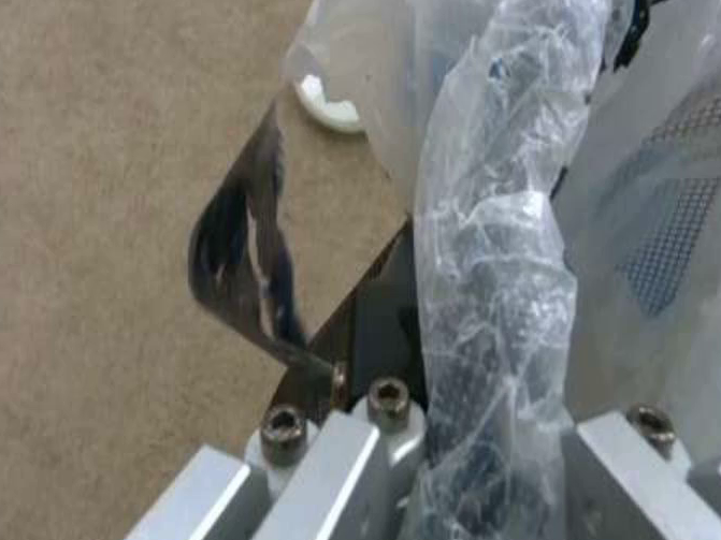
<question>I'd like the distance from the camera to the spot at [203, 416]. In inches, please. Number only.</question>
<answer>18.1</answer>
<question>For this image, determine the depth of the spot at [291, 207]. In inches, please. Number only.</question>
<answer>22.4</answer>
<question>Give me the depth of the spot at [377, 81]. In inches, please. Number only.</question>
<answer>5.3</answer>
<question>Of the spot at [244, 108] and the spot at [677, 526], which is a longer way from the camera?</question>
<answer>spot at [244, 108]</answer>
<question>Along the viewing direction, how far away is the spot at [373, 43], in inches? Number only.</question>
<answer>5.2</answer>
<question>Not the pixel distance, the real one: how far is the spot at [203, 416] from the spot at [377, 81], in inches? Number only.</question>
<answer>14.8</answer>
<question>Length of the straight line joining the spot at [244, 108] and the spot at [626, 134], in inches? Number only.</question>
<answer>20.3</answer>
